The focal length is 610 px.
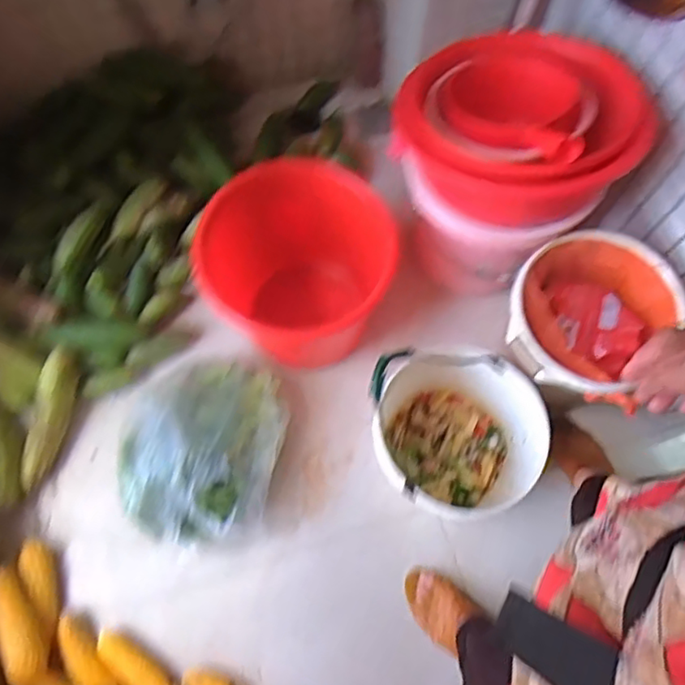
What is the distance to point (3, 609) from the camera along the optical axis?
103.8 centimetres

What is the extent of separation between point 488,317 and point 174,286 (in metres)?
0.670

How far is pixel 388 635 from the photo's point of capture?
114.4cm

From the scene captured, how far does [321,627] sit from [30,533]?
0.565m

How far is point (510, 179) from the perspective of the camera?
859mm

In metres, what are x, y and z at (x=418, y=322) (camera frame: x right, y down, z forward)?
(0.161, -0.042, 1.296)

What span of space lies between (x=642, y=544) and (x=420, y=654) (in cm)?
94.3

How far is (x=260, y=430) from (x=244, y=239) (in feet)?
1.139

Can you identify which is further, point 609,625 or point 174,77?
point 174,77

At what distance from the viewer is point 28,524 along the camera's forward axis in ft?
3.711

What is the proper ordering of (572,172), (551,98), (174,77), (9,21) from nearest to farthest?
(572,172) → (551,98) → (9,21) → (174,77)

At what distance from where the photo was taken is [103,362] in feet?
3.936

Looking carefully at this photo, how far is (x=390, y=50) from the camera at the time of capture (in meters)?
1.283

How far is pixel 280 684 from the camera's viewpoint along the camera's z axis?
42.64 inches

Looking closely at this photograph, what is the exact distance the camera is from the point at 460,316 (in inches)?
50.78

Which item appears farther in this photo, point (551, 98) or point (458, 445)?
point (458, 445)

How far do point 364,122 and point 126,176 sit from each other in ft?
1.822

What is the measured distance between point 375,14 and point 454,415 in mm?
892

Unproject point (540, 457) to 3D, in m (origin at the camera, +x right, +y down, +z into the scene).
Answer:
(0.317, 0.184, 0.980)

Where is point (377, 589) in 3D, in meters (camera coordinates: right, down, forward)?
(0.068, 0.473, 1.172)

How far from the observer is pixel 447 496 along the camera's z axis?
3.641 feet

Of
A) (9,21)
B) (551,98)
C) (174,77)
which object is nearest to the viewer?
(551,98)
